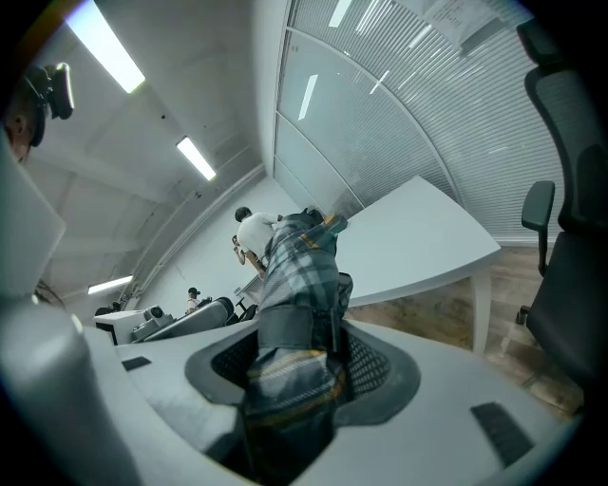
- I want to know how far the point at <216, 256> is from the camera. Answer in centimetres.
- 318.0 centimetres
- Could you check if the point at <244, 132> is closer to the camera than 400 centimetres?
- yes
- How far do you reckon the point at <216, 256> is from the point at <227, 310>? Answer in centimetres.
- 365.1 centimetres
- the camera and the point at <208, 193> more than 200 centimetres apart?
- yes
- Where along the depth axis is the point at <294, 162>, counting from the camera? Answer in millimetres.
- 2210 millimetres
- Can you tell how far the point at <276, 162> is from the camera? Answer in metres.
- 2.661 metres
